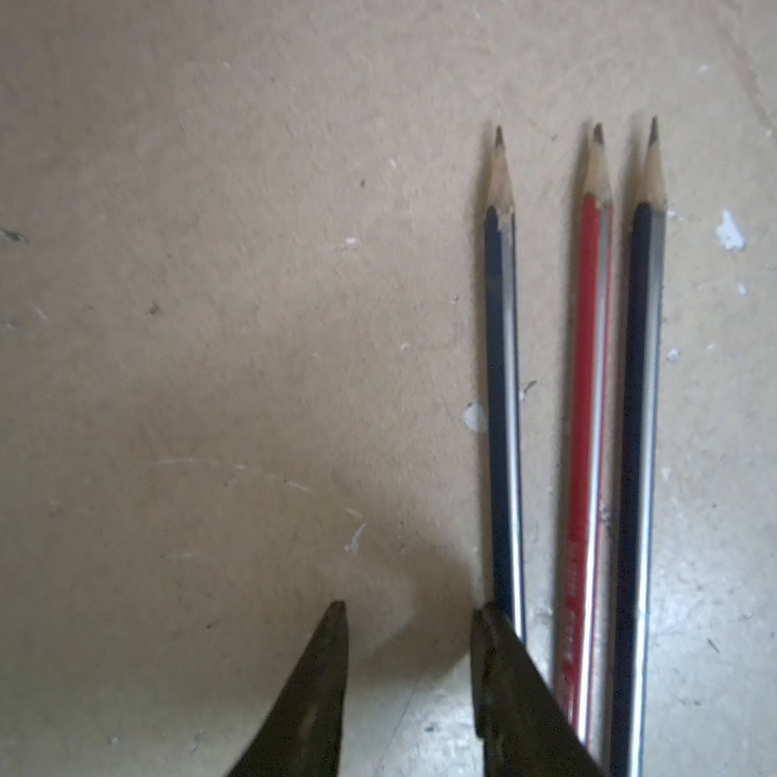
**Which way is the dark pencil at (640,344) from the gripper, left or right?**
right

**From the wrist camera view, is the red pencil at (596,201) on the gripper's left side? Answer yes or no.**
no

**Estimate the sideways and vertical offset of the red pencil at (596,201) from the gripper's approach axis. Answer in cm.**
right by 4.1 centimeters, up by 7.8 centimeters

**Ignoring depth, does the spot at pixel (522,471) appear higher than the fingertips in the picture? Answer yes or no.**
yes

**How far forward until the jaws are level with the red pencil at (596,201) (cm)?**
4.3 centimeters

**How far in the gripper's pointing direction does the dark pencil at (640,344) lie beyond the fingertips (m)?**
0.029 meters

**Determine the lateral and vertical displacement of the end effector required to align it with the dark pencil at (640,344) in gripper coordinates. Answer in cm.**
right by 5.1 centimeters, up by 5.1 centimeters

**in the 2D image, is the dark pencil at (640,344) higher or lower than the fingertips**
higher

